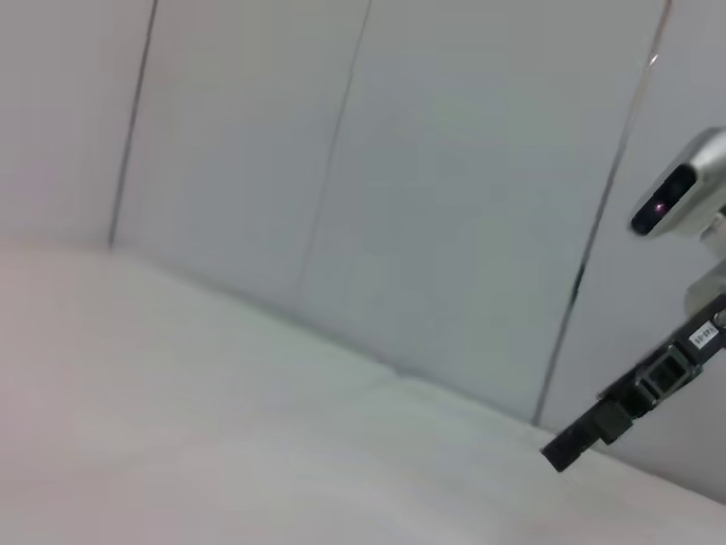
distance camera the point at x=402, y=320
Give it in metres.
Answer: 0.909 m
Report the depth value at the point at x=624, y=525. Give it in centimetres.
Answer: 60.7 cm
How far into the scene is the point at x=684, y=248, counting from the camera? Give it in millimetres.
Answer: 732 mm
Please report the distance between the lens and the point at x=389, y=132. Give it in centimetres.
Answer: 90.0 cm
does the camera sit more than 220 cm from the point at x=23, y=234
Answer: no
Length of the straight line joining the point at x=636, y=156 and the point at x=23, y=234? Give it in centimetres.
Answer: 83.2 cm
